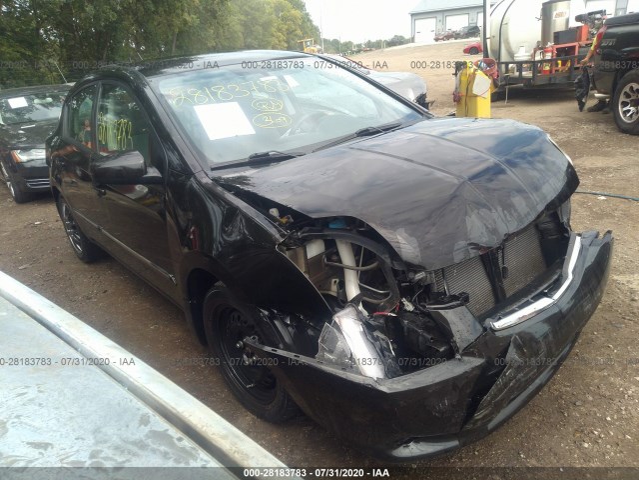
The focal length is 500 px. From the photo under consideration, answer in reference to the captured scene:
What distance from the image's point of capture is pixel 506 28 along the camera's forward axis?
1153 cm

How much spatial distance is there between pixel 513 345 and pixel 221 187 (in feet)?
4.92

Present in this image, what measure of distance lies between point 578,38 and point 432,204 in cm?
1076

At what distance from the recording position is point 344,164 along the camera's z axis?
7.89 feet

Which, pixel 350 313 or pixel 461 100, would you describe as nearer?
pixel 350 313

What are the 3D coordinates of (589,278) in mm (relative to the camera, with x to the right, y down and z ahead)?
(1294, 184, 2377)

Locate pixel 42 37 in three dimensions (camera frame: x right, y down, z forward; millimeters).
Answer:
(-7921, -5780, 14180)

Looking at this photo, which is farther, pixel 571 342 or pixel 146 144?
pixel 146 144

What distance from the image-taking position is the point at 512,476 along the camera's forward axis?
7.15 feet

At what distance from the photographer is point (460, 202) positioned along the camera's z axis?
2.05 m

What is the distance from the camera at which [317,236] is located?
2.10m

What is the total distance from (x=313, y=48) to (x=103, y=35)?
78.8ft

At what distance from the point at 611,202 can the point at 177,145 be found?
432 cm

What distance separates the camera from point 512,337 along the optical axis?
76.4 inches

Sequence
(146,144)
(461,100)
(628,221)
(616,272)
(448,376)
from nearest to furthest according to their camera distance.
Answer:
(448,376), (146,144), (616,272), (628,221), (461,100)

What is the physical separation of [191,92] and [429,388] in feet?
7.34

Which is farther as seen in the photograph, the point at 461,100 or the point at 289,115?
the point at 461,100

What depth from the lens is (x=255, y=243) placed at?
2188 mm

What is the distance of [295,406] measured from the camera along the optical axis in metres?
2.37

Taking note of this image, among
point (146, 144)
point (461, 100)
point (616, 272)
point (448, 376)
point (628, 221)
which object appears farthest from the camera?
point (461, 100)

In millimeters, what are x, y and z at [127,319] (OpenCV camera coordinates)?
(-1509, 623, 3895)

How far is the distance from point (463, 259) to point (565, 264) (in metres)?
0.76

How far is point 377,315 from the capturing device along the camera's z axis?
2055 mm
